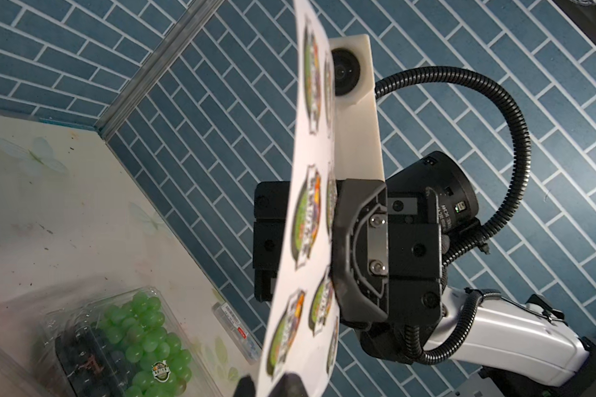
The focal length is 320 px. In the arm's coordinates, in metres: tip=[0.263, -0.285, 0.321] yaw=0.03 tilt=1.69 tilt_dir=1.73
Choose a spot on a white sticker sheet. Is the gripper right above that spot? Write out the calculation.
White sticker sheet: at (313, 335)
Spot straight below the gripper: below the picture
Offset right in the picture ≈ 0.007 m
Offset up in the picture ≈ 0.014 m
Picture right, in the arm's axes = (cos(yaw), sin(yaw)) = (cos(0.03), sin(0.03)) = (1.000, 0.030)
Picture up, in the arm's axes = (-sin(yaw), cos(yaw)) = (-0.030, 1.000)
Move = offset right × picture right + offset up × picture up = 0.007 × (1.000, 0.030) + 0.014 × (-0.030, 1.000) = (0.007, 0.014) m
Goal = tip + move = (0.263, -0.285) + (0.007, 0.014) = (0.270, -0.271) m
Distance to move = √(0.007² + 0.014²) = 0.016 m
Lined up (within 0.02 m)? 0.016 < 0.02, so yes
